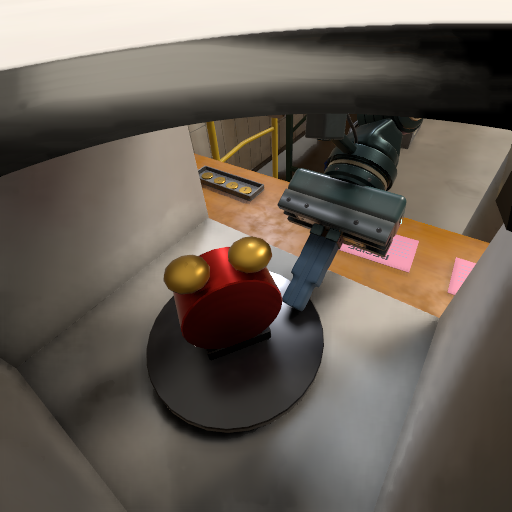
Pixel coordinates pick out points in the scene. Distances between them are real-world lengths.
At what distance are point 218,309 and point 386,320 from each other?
17.6cm

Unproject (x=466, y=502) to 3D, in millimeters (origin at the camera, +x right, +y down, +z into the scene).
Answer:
(62, 72, 85)

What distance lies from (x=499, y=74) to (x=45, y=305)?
34.6 centimetres

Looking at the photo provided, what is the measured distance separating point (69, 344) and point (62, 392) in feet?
0.16

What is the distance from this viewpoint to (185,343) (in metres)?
0.28

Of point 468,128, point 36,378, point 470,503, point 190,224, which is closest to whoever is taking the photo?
point 470,503

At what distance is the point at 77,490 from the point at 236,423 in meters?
0.10

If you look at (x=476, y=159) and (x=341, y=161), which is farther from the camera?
(x=476, y=159)

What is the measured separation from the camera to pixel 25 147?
0.02 m

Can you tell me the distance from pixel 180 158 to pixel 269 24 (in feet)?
1.17

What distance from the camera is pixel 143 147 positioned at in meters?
0.30

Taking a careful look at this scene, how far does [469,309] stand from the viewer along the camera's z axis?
0.19m

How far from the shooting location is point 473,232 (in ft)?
2.25

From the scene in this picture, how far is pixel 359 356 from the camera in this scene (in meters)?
0.27

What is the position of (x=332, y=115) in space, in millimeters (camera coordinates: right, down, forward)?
(58, -107, 221)

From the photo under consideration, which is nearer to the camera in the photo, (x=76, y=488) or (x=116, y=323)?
(x=76, y=488)

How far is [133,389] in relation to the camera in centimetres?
25.9

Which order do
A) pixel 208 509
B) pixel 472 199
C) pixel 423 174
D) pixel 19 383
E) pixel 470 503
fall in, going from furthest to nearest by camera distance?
pixel 423 174, pixel 472 199, pixel 19 383, pixel 208 509, pixel 470 503

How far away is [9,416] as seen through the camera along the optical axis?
0.561 feet

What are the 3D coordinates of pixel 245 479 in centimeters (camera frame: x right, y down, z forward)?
(-0.8, 16.0, 20.8)

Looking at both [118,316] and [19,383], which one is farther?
[118,316]

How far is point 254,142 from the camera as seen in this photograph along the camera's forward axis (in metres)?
1.83

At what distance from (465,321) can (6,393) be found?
30.8cm
